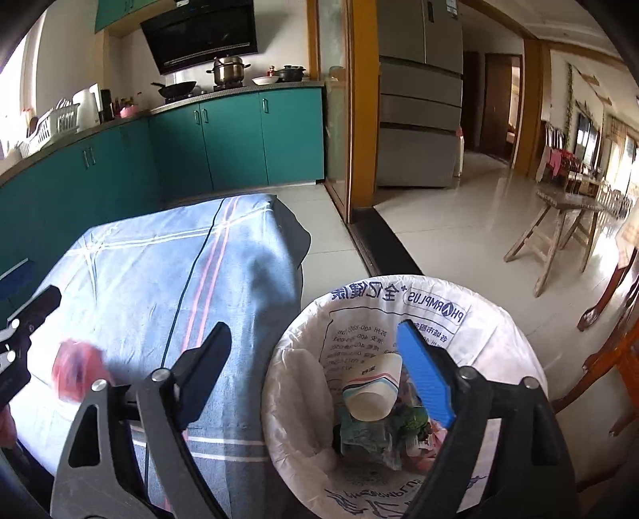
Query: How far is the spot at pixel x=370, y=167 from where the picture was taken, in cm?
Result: 130.5 centimetres
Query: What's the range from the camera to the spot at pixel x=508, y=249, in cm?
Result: 111.2 centimetres
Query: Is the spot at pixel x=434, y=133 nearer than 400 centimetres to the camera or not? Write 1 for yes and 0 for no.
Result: 1
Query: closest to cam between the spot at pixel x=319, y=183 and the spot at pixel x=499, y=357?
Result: the spot at pixel x=499, y=357
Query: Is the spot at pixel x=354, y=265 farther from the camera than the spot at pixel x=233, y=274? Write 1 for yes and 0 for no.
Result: 1
